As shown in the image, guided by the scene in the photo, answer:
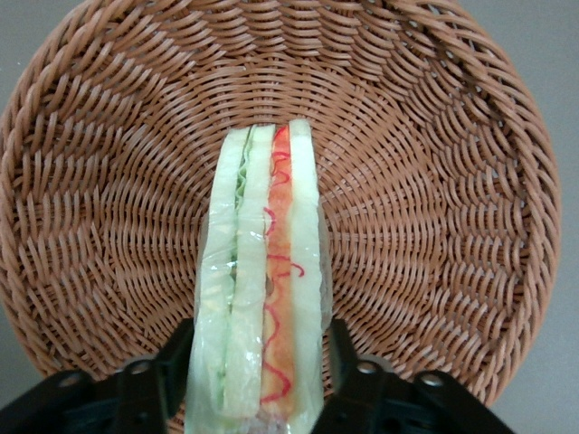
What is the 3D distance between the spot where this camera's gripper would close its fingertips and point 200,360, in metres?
0.04

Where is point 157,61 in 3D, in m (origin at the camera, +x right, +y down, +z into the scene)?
(-0.072, -0.087, 0.188)

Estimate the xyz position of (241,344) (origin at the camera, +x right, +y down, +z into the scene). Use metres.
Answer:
(-0.018, 0.043, 0.123)

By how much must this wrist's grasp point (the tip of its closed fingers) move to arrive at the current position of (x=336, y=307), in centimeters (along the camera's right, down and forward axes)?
(4.1, 0.3, 6.2)

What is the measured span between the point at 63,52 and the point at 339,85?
0.458ft

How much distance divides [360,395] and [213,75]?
18.0 centimetres

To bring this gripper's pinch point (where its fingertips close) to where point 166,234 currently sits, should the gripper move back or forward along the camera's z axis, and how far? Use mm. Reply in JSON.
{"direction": "forward", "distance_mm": 57}

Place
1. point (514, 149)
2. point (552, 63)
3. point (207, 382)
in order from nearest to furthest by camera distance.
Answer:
point (207, 382)
point (514, 149)
point (552, 63)

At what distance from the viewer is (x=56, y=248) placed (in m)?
0.20

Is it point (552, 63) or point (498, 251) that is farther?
point (552, 63)

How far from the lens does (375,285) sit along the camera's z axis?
22.2cm

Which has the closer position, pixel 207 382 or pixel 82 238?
pixel 207 382

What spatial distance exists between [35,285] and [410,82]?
0.23m

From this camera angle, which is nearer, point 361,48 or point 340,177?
point 361,48

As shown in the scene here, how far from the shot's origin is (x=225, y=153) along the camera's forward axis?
0.17 metres

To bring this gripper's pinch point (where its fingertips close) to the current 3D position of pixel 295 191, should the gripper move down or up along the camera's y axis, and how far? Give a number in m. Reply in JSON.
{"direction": "up", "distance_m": 0.066}

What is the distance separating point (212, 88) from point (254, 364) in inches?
6.08

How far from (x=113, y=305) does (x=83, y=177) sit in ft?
0.28

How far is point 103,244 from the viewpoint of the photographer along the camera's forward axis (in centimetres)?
22.4

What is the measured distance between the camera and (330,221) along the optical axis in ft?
0.71

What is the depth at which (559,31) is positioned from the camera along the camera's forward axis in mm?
207

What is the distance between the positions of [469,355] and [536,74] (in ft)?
0.56

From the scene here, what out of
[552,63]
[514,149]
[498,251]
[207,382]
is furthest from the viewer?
[552,63]

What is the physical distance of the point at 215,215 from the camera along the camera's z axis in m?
0.15

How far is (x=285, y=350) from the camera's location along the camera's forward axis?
0.12m

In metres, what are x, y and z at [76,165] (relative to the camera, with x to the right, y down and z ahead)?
(-0.124, -0.033, 0.200)

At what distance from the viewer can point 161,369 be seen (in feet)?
0.38
